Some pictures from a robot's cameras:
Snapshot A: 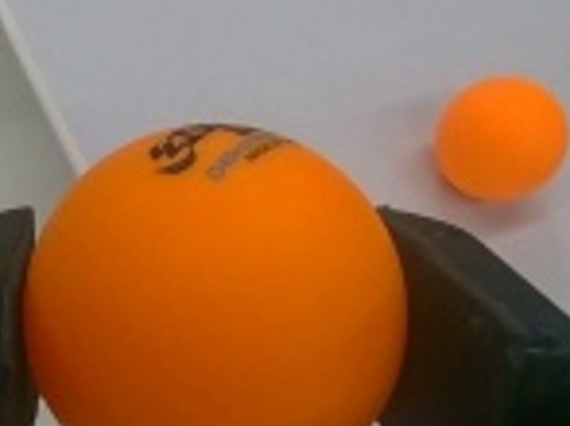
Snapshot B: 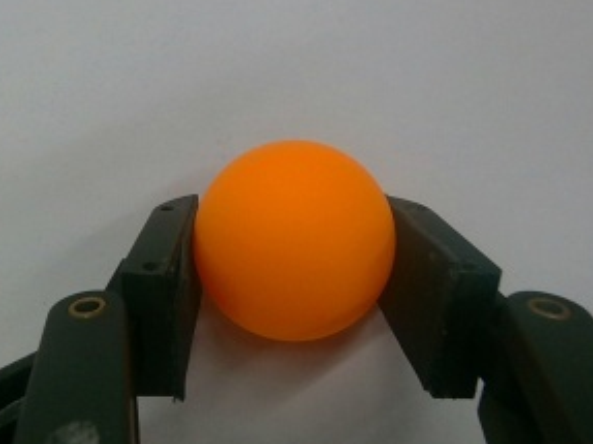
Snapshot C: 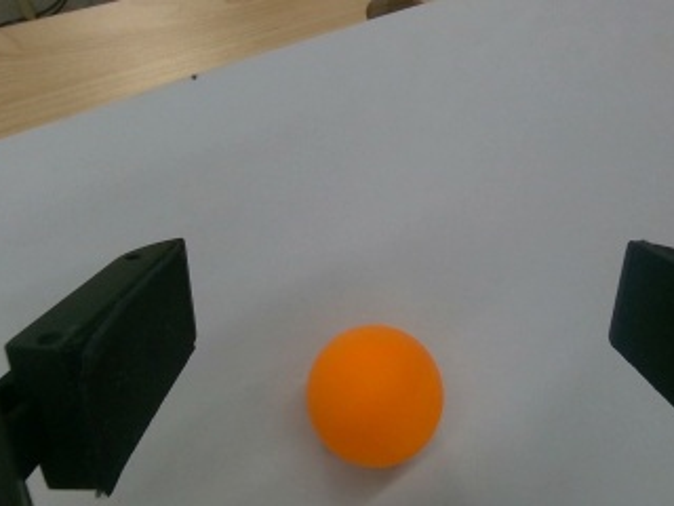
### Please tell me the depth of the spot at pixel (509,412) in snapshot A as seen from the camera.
7.8cm

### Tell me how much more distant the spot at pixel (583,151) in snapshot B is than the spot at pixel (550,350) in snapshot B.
7.5cm

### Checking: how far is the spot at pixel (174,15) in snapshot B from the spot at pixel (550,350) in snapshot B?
14.6cm

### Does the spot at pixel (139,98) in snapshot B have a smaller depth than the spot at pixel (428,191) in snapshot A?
yep

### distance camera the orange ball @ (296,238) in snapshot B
7.9cm

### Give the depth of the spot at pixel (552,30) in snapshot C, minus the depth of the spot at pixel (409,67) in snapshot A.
-6.5cm

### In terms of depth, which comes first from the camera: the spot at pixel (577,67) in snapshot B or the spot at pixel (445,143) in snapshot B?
the spot at pixel (445,143) in snapshot B

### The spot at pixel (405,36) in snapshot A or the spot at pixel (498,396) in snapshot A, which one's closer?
the spot at pixel (498,396) in snapshot A

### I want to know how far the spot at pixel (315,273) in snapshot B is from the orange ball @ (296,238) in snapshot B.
0.7cm

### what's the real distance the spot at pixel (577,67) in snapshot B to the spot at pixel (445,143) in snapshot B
5.9cm

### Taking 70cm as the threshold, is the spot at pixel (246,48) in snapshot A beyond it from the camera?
nope

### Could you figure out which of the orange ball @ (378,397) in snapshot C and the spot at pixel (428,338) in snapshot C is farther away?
the spot at pixel (428,338) in snapshot C

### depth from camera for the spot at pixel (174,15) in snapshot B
15.2cm

